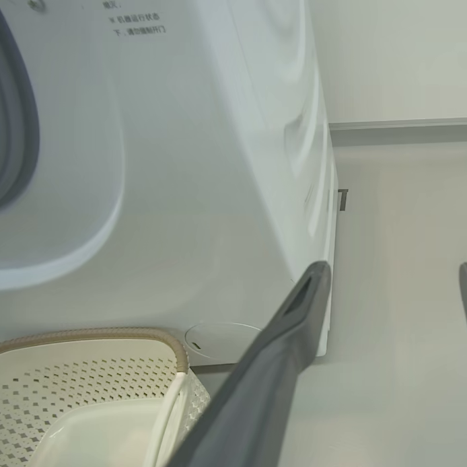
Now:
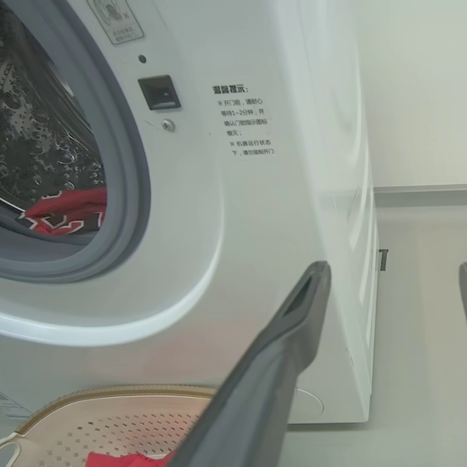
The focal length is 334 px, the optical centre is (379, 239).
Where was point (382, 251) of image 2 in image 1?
[341, 191]
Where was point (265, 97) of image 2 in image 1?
out of view
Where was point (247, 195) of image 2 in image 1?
[144, 92]
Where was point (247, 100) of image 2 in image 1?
out of view
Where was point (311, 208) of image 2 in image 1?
[225, 108]
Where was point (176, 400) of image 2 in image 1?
[115, 343]
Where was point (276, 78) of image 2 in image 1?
out of view
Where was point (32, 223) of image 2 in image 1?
out of view
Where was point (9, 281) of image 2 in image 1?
out of view
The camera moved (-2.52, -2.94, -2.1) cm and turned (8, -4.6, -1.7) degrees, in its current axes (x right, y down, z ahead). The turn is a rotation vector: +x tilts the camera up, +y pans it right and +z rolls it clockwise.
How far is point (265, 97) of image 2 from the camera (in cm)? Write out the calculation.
Same point in image 1: out of view, so can't triangulate
Estimated depth ≈ 18.6 cm
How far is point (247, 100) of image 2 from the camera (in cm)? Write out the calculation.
Same point in image 1: out of view, so can't triangulate
Estimated depth ≈ 18.7 cm
